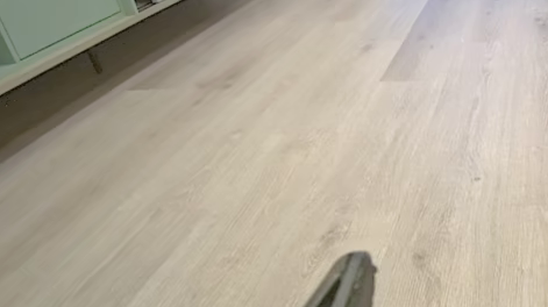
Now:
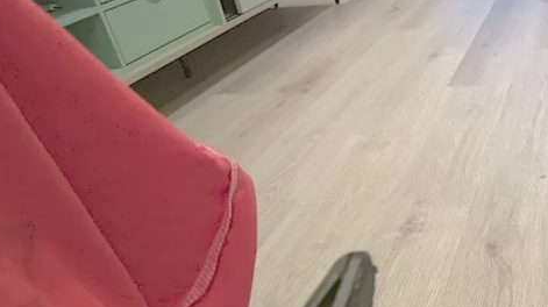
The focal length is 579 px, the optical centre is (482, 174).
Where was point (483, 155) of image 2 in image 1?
[415, 155]
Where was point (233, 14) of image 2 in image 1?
[146, 4]
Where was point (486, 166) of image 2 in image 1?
[418, 168]
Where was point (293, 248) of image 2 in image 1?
[200, 263]
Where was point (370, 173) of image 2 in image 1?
[292, 178]
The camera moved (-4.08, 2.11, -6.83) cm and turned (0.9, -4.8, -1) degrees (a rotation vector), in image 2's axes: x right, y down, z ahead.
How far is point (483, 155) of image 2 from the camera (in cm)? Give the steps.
In image 1: (415, 155)
Lens distortion: small
Corrected for the turn = (415, 155) rotated by (-0.9, 4.8, 1) degrees = (464, 163)
Parallax in x = 464 - 483 = -19 px
Pixels from centre = 464 - 482 = -18 px
Depth = (focal length * move right - pixels from centre * move ahead) / parallax = (579 * (-4.08) - (-18) * (-6.83)) / (-19) = (-2362.32 - 122.94) / (-19) = -2485.26 / (-19) = 130.8 cm
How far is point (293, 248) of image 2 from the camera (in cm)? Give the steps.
In image 1: (200, 263)
Lens distortion: small
Corrected for the turn = (200, 263) rotated by (-0.9, 4.8, 1) degrees = (256, 265)
Parallax in x = 256 - 293 = -37 px
Pixels from centre = 256 - 482 = -226 px
Depth = (focal length * move right - pixels from centre * move ahead) / parallax = (579 * (-4.08) - (-226) * (-6.83)) / (-37) = (-2362.32 - 1543.58) / (-37) = -3905.9 / (-37) = 105.6 cm
